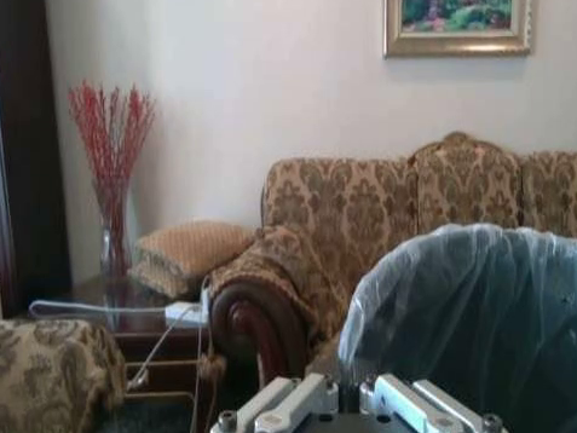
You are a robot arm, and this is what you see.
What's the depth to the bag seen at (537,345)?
0.26 metres
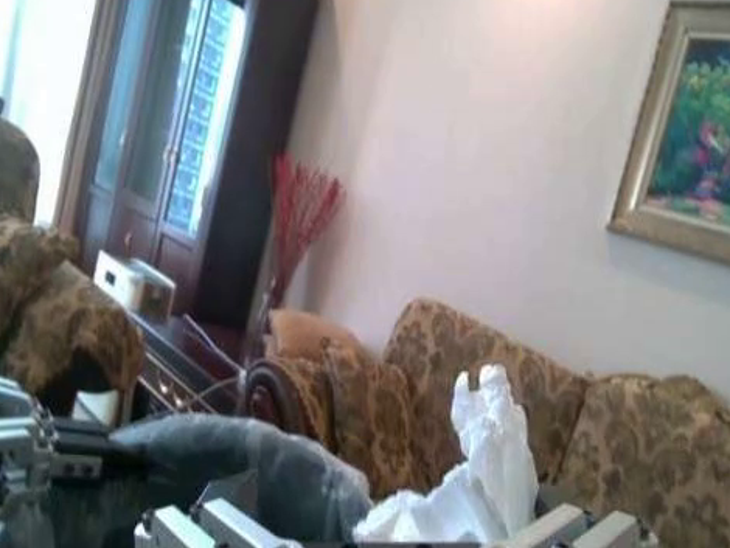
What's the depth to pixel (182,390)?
1.96 metres
